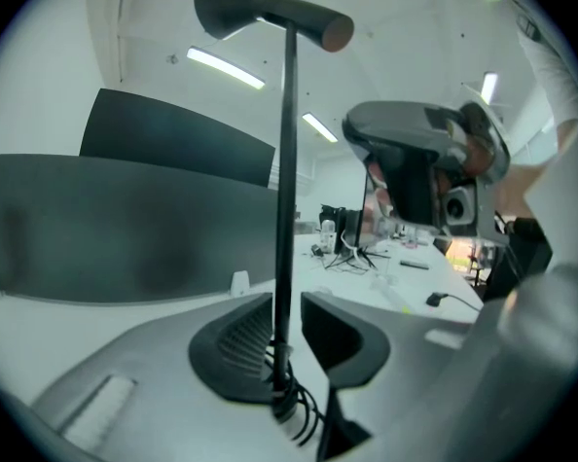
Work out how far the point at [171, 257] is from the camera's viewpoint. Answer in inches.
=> around 8.8in
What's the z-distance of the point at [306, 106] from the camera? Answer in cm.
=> around 269.7cm
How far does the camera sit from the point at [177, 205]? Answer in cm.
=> around 21.6cm
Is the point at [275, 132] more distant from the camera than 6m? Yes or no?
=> no
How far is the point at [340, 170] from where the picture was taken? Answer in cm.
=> around 403.8cm
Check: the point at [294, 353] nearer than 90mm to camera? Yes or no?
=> no
